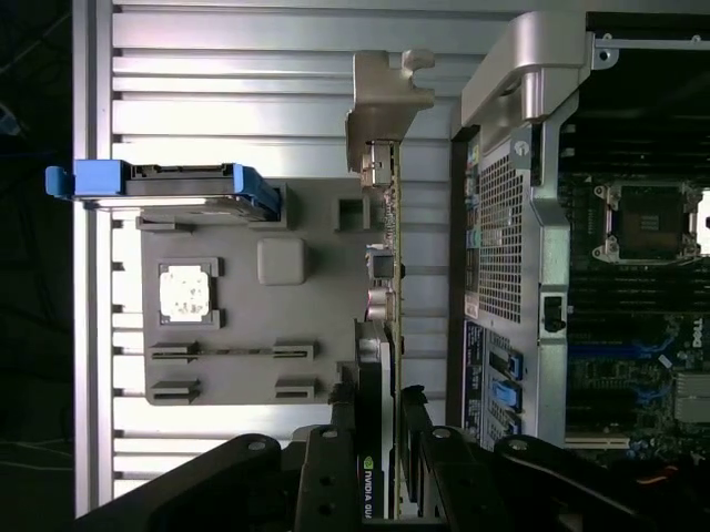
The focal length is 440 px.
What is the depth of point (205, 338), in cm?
40.4
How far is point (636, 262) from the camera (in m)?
0.392
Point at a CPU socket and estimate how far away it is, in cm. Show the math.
Pixel: (651, 216)
Edges: (605, 222), (696, 224)
Span in pixels = √((696 - 605)² + (224 - 222)²) = 91 px
Actual span ≈ 8.2 cm
Distance = focal length × actual span / span in pixels = 440 × 8.2 / 91 = 39.6 cm
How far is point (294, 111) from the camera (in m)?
0.405
